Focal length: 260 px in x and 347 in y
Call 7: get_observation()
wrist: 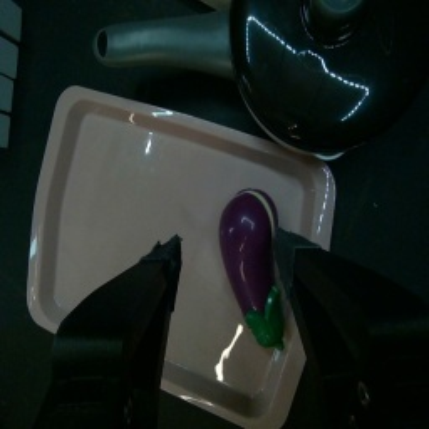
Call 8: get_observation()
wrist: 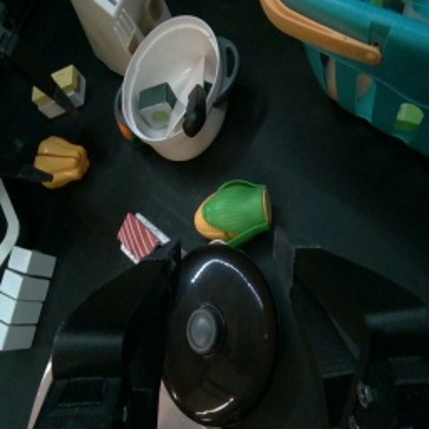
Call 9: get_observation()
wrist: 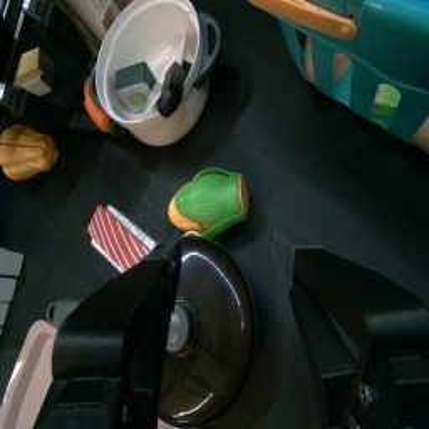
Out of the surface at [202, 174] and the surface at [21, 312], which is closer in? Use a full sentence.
Of the surface at [21, 312] and the surface at [202, 174], the one nearer the lens is the surface at [202, 174].
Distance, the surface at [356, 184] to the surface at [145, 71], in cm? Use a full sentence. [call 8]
The segment joining the surface at [356, 184] and the surface at [145, 71] has a length of 26.1 cm.
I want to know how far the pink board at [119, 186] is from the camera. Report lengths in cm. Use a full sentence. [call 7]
Relative to the camera, the pink board at [119, 186] sits at a depth of 22.5 cm.
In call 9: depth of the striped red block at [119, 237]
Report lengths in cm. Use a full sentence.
The distance from the camera to the striped red block at [119, 237] is 26.9 cm.
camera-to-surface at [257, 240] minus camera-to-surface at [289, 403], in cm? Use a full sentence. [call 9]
The distance from the camera to the surface at [257, 240] minus the distance to the surface at [289, 403] comes out to 3.8 cm.
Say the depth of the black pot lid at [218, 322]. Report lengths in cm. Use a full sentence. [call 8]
The black pot lid at [218, 322] lies at roughly 21.4 cm from the camera.
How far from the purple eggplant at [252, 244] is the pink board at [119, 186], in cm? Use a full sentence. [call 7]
A straight line from the pink board at [119, 186] to the purple eggplant at [252, 244] would be 12.3 cm long.
